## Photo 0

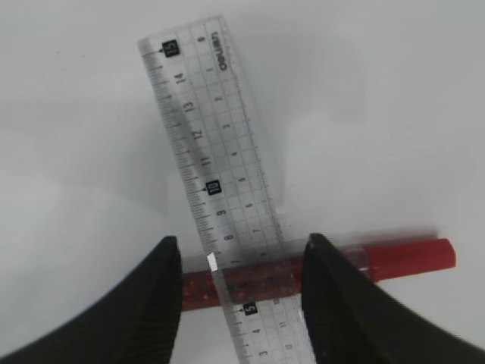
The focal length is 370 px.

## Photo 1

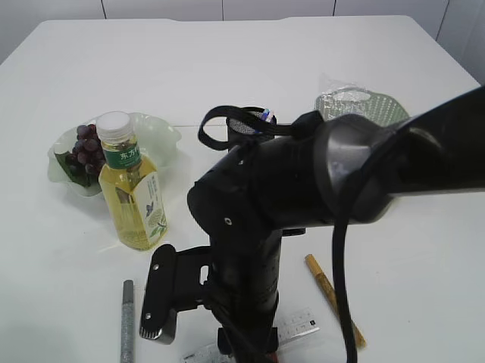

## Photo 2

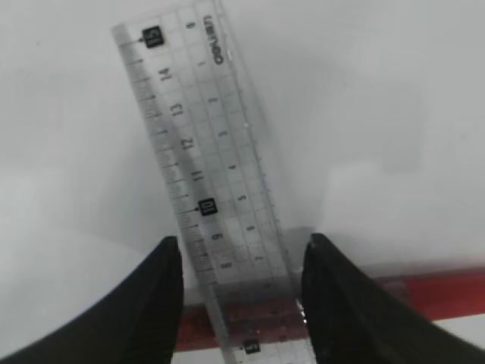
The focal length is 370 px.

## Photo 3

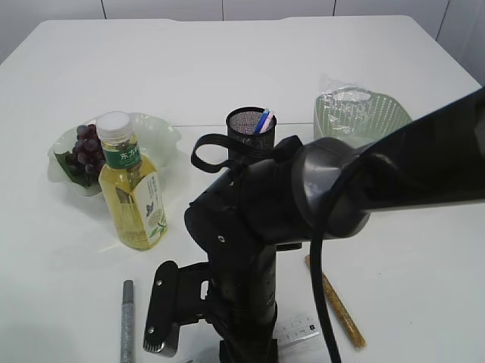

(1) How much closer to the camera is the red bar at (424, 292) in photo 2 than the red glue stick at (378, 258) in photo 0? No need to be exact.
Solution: 1 inch
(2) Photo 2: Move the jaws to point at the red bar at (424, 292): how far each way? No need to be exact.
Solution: 2 inches right and 0 inches down
